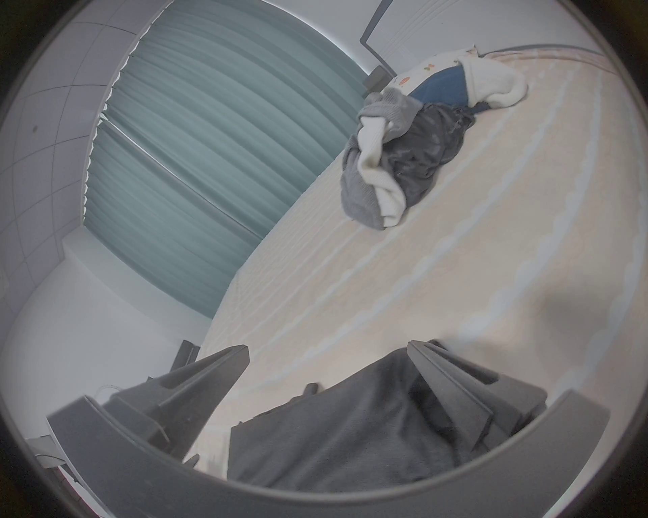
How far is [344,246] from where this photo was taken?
303 millimetres

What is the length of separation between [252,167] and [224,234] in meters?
0.719

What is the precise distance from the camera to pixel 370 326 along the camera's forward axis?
171 mm

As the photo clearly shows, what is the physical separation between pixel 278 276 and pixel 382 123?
1.415 feet

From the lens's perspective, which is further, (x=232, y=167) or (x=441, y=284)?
(x=232, y=167)

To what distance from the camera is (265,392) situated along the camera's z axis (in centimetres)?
22.7

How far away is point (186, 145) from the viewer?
108.9 centimetres

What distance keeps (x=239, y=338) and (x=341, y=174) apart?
0.666 m

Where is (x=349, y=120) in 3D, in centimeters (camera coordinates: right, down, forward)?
(20.7, -112.0, 117.7)

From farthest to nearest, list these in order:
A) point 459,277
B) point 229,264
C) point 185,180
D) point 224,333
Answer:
point 229,264, point 185,180, point 224,333, point 459,277

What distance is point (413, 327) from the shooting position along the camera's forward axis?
13.5cm

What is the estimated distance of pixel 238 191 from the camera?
1399 millimetres

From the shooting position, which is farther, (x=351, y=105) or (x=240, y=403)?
(x=351, y=105)

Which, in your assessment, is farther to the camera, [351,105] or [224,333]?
[351,105]

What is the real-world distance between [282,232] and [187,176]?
125.6 centimetres

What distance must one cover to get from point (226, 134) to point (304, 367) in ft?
5.445

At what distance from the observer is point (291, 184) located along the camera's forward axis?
4.674 ft

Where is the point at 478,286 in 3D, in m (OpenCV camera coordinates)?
(0.122, 0.021, 0.109)

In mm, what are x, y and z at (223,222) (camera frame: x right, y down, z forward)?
(-967, -356, 1537)

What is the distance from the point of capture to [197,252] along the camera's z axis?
5.467ft

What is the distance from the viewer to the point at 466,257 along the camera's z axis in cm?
12.9

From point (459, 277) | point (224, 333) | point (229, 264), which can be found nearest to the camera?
point (459, 277)

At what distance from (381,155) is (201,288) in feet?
7.928
